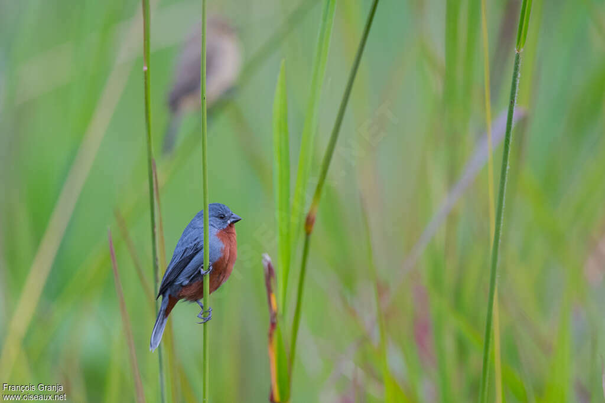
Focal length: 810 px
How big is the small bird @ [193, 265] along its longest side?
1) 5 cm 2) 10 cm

2

